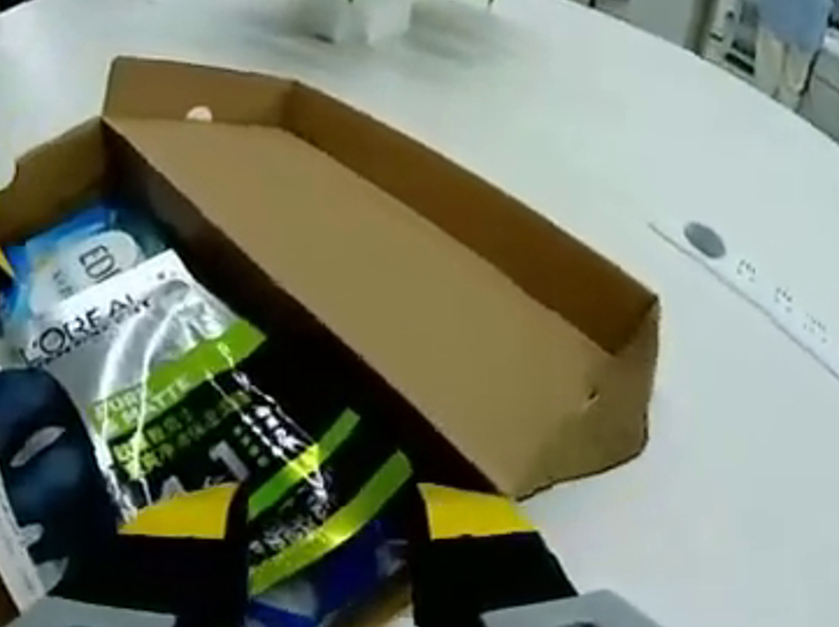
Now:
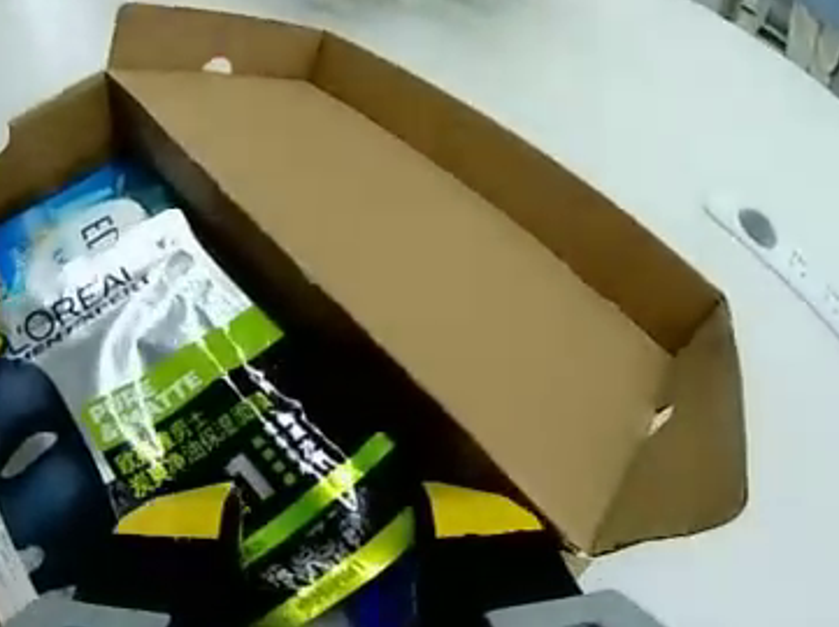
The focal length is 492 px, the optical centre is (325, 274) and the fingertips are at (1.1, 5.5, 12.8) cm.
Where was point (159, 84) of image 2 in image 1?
[149, 130]
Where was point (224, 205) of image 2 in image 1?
[210, 233]
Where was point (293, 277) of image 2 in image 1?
[274, 293]
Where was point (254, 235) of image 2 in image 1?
[237, 258]
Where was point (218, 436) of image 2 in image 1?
[204, 427]
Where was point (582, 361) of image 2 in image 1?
[519, 355]
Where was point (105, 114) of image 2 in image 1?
[101, 156]
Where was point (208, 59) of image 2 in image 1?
[190, 108]
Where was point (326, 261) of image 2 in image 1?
[301, 281]
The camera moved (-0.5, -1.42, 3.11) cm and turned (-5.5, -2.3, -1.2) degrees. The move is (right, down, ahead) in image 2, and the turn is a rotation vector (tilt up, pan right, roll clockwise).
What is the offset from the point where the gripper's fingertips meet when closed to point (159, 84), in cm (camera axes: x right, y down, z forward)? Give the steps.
In image 1: (149, 130)
Lens distortion: significant, but it mostly cancels in the depth
With the camera's turn undone = (149, 130) rotated by (5.5, 2.3, 1.2) degrees = (169, 76)
Disparity in x = 169 - 159 = 10 px
Pixels from centre = 169 - 325 = -156 px
Depth = (focal length · move right - pixels from centre · move ahead) / disparity = (492 · (-0.5) - (-156) · 3.11) / 10 = (-246 - (-485.16)) / 10 = 239.16 / 10 = 23.9 cm
Right of the camera ≈ -8.9 cm
Down from the camera ≈ -10.2 cm
Offset = (right, down, depth) - fingertips = (-8.9, -10.2, 23.9) - (1.1, 5.5, 12.8) = (-10.0, -15.7, 11.1) cm
Would the fingertips close on that exact spot? no
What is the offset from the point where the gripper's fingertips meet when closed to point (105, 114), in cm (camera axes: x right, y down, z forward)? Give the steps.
In image 1: (101, 156)
Lens distortion: significant, but it mostly cancels in the depth
With the camera's turn undone = (101, 156) rotated by (5.5, 2.3, 1.2) degrees = (121, 103)
Disparity in x = 121 - 105 = 16 px
Pixels from centre = 121 - 325 = -204 px
Depth = (focal length · move right - pixels from centre · move ahead) / disparity = (492 · (-0.5) - (-204) · 3.11) / 16 = (-246 - (-634.44)) / 16 = 388.44 / 16 = 24.3 cm
Right of the camera ≈ -12.3 cm
Down from the camera ≈ -8.8 cm
Offset = (right, down, depth) - fingertips = (-12.3, -8.8, 24.3) - (1.1, 5.5, 12.8) = (-13.4, -14.3, 11.5) cm
Would the fingertips close on that exact spot? no
